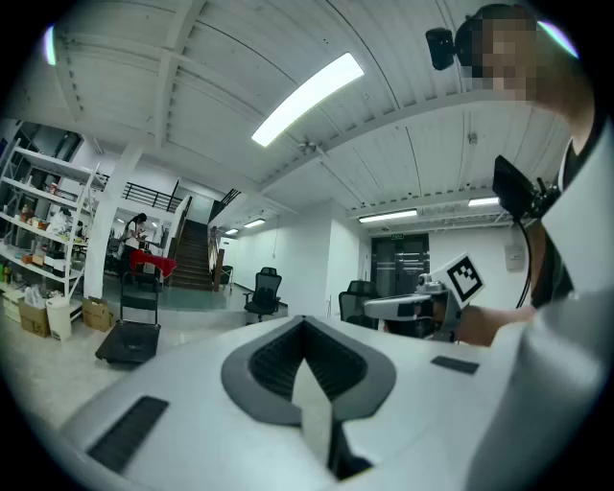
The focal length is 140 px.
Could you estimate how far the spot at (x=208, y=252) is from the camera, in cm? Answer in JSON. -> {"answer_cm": 505.2}
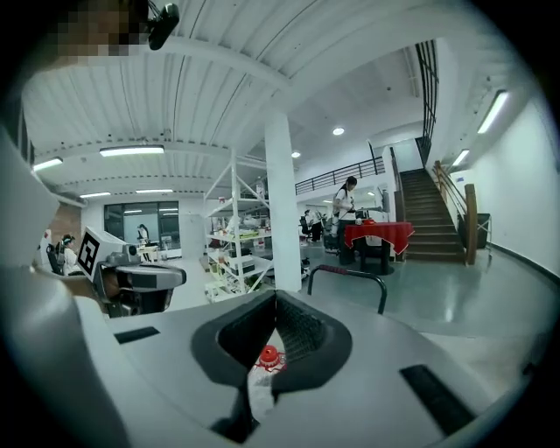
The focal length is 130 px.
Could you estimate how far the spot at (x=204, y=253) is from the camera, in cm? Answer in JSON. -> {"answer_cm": 533.9}
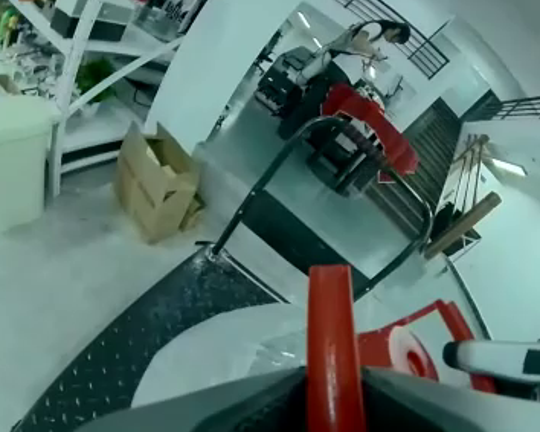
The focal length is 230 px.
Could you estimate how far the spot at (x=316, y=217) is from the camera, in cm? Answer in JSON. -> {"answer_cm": 151.8}
